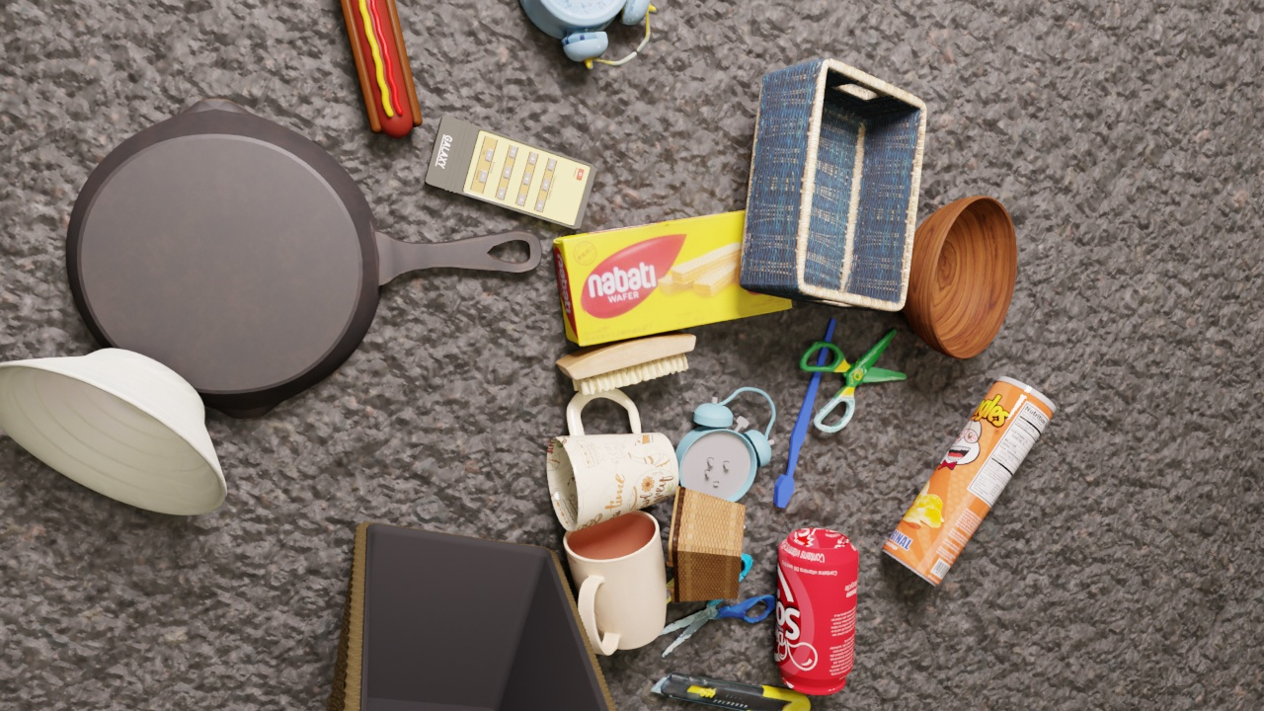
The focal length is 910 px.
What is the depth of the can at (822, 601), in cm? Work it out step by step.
Edge pixels: (819, 528), (813, 695)
True size parallel to the image plane ≈ 16.0 cm
Apparent size = √((819 − 813)² + (695 − 528)²) = 167 px
Depth = focal length × true size / apparent size = 910 × 16.0 / 167 = 87.2 cm
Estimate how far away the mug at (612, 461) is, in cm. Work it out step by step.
Edge pixels: (577, 394), (577, 530)
True size parallel to the image plane ≈ 11.9 cm
Apparent size = 530 − 394 = 136 px
Depth = focal length × true size / apparent size = 910 × 11.9 / 136 = 79.6 cm
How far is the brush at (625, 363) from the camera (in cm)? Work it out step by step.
Edge pixels: (559, 369), (695, 337)
True size parallel to the image plane ≈ 12.2 cm
Apparent size = √((695 − 559)² + (369 − 337)²) = 140 px
Depth = focal length × true size / apparent size = 910 × 12.2 / 140 = 79.3 cm
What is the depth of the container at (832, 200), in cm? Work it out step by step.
Edge pixels: (846, 64), (819, 302)
True size parallel to the image plane ≈ 20.4 cm
Apparent size = √((846 − 819)² + (302 − 64)²) = 240 px
Depth = focal length × true size / apparent size = 910 × 20.4 / 240 = 77.3 cm
